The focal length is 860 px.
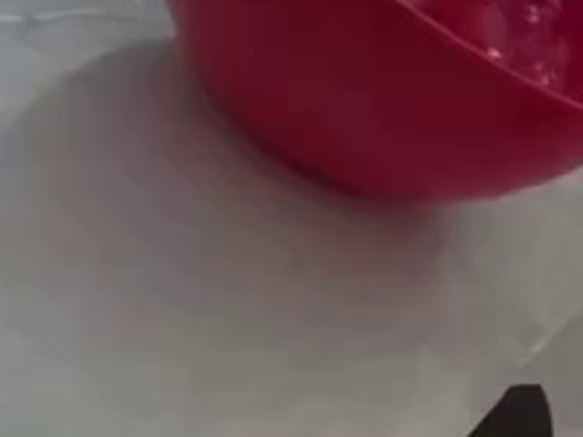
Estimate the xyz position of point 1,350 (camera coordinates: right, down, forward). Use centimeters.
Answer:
(-7.5, 3.6, 25.2)

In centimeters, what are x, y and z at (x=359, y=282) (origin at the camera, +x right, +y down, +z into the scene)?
(2.8, 2.6, 35.3)

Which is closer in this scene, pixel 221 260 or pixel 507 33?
pixel 221 260

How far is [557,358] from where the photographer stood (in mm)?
383

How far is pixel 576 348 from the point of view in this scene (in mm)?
400

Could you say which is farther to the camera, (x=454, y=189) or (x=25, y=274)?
(x=454, y=189)

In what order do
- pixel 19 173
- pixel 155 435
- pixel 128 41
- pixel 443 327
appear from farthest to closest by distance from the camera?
pixel 128 41 > pixel 443 327 > pixel 19 173 > pixel 155 435

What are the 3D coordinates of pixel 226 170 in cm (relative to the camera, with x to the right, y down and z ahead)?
(-2.4, -1.9, 36.8)

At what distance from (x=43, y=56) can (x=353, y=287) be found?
5.84 inches

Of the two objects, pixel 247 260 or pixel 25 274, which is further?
pixel 247 260

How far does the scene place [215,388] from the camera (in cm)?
27.6

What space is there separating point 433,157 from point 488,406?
0.334ft

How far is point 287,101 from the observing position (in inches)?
13.59

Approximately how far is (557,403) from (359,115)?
15.1 cm

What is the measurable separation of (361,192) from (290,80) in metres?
0.07

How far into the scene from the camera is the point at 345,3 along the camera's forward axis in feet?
0.98

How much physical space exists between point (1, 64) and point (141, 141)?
2.12 inches

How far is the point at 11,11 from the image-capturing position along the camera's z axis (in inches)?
14.97

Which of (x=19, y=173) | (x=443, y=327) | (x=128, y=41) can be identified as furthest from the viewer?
(x=128, y=41)

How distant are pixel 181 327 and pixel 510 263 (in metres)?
0.20

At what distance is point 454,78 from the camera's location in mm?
301

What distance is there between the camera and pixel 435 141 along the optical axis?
1.073 feet

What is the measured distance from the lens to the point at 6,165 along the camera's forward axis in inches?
12.15
